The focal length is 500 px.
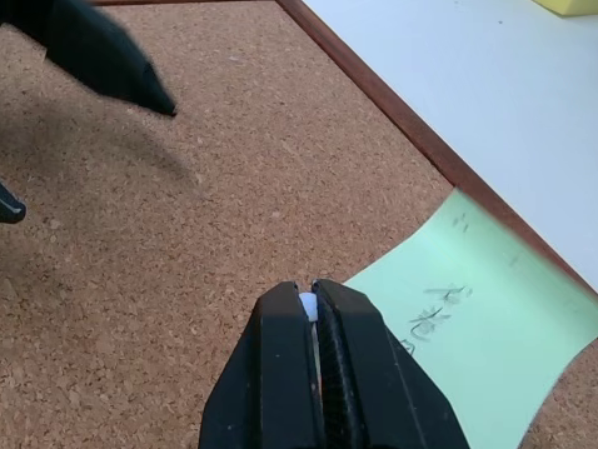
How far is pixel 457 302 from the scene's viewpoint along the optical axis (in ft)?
0.622

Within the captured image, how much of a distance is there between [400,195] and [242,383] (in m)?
0.179

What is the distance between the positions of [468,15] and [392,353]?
44.2cm

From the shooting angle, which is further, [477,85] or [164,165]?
[477,85]

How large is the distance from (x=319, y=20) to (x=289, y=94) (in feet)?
0.318

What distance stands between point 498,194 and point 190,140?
153 millimetres

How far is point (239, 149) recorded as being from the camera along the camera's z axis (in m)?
0.226

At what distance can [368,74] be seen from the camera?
303 mm

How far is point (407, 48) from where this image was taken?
0.367 metres

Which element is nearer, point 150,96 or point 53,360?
point 53,360

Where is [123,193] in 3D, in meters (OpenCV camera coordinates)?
(-0.070, -0.013, 0.190)

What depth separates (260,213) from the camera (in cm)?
20.2

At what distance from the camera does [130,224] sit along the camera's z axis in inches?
7.11

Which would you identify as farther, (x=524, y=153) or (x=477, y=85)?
(x=477, y=85)

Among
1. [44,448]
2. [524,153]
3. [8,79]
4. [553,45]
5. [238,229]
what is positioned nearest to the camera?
[44,448]

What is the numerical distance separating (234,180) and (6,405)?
0.122m

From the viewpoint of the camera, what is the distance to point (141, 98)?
17.9 cm

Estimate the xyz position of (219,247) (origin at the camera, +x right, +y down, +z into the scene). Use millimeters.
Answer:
(-30, 9, 185)

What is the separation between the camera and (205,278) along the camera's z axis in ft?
0.568

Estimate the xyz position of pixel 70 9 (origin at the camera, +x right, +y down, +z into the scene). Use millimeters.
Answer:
(-82, -78, 172)

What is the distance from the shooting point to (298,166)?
0.751 ft

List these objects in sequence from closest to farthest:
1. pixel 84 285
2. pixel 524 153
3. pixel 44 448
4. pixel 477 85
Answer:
pixel 44 448, pixel 84 285, pixel 524 153, pixel 477 85

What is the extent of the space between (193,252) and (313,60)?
17.1cm
